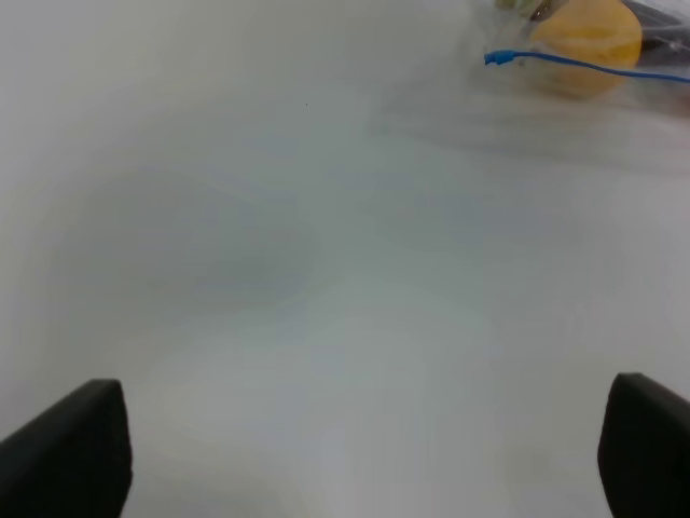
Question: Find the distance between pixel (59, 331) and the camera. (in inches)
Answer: 16.1in

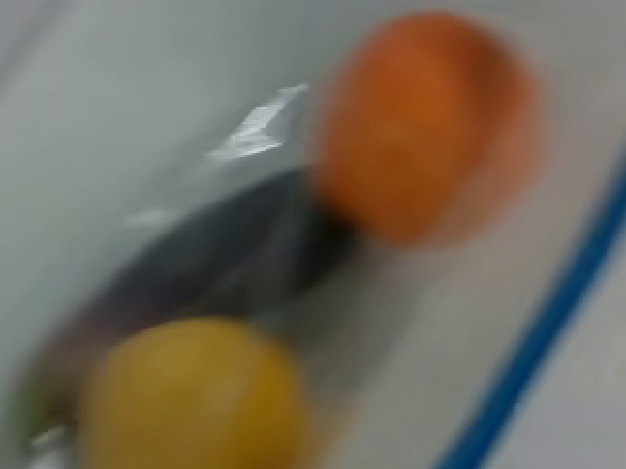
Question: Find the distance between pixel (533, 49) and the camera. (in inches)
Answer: 19.2in

